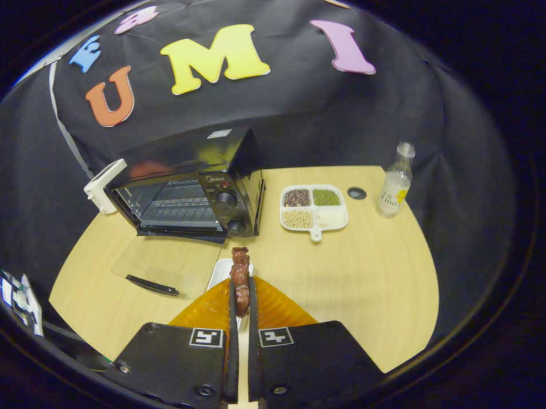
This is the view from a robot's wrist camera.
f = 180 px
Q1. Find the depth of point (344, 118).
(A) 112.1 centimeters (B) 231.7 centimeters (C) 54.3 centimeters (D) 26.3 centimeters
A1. (C) 54.3 centimeters

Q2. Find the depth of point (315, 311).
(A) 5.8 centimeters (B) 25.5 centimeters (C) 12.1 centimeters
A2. (B) 25.5 centimeters

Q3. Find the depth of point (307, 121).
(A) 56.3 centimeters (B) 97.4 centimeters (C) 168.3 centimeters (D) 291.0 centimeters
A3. (A) 56.3 centimeters

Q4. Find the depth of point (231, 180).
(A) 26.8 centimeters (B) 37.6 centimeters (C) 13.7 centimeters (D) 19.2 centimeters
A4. (A) 26.8 centimeters

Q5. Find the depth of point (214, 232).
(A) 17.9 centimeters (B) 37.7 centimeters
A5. (B) 37.7 centimeters

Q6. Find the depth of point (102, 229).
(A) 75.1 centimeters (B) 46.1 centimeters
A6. (B) 46.1 centimeters

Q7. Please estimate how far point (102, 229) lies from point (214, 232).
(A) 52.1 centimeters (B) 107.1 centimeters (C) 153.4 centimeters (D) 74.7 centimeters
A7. (A) 52.1 centimeters

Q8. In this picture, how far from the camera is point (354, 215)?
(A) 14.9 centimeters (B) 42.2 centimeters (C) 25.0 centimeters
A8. (B) 42.2 centimeters

